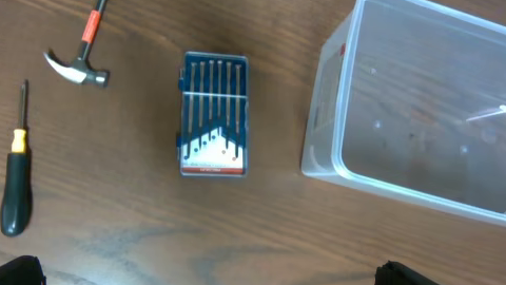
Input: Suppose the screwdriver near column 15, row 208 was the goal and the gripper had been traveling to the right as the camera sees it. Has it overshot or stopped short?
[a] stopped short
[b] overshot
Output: [b]
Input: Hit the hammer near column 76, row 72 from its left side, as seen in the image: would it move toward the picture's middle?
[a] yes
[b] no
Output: [a]
